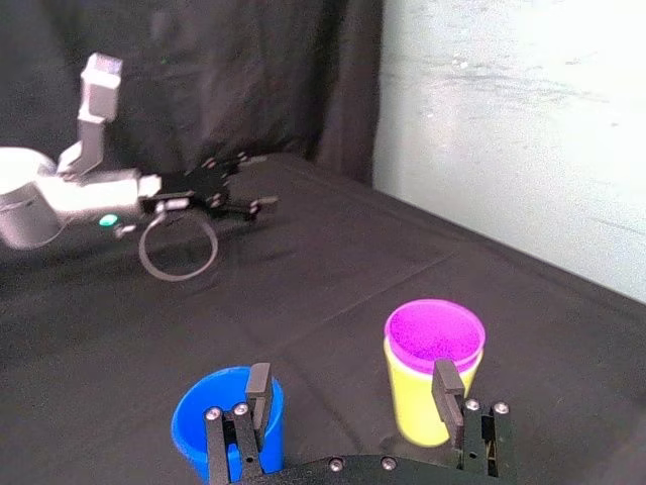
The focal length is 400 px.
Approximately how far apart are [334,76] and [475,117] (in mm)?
314

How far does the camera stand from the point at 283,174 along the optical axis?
0.824 metres

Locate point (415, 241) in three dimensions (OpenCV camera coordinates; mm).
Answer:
(122, -10, 551)

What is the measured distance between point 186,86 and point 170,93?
0.035 meters

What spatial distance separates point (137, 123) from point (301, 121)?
0.345 meters

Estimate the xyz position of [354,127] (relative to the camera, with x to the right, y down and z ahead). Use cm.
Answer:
(6.4, -28.0, 91.7)

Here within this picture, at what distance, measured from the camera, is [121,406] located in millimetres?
342

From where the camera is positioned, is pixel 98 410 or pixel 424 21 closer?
pixel 98 410

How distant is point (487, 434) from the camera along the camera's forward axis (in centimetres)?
14.6

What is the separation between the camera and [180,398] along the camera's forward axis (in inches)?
13.64

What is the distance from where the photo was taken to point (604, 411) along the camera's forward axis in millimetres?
307

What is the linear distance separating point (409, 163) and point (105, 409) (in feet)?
2.838

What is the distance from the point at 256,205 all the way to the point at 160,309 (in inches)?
6.48

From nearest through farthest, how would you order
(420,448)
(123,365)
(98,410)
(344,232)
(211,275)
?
1. (420,448)
2. (98,410)
3. (123,365)
4. (211,275)
5. (344,232)

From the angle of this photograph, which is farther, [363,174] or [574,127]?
[363,174]

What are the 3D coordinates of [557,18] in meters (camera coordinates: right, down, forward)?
(0.366, -0.365, 0.624)

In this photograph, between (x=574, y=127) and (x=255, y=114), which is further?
(x=255, y=114)

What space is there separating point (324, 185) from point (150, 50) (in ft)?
1.344

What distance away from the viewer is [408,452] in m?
0.289

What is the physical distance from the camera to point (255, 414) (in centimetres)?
15.3

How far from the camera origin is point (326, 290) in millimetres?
469

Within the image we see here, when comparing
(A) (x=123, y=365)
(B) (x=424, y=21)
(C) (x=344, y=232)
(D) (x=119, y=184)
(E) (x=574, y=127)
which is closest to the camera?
(A) (x=123, y=365)

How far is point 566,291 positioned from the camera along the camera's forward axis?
435 mm
